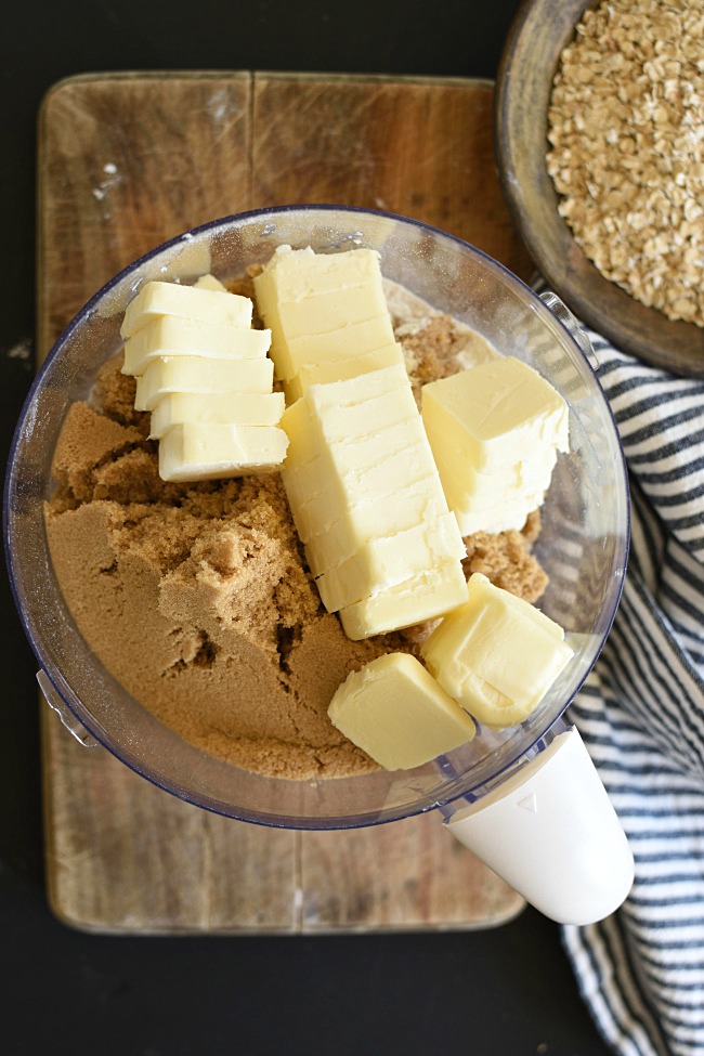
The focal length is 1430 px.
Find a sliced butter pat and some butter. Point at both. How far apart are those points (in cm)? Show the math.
Sliced butter pat: at (496, 654), depth ≈ 43.4 cm
Butter: at (495, 441), depth ≈ 43.1 cm
Difference across the image ≈ 6.5 cm
Depth difference = 43.4 - 43.1 = 0.3 cm
Distance = √(difference across the image² + depth difference²) = √(6.5² + 0.3²) = 6.5 cm
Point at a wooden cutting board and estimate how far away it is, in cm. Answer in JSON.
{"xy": [83, 240], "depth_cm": 52.4}
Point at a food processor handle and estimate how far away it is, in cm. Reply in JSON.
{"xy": [553, 835], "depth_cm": 44.2}
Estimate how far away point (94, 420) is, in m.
0.460
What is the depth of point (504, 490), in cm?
44.9
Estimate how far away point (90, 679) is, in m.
0.472
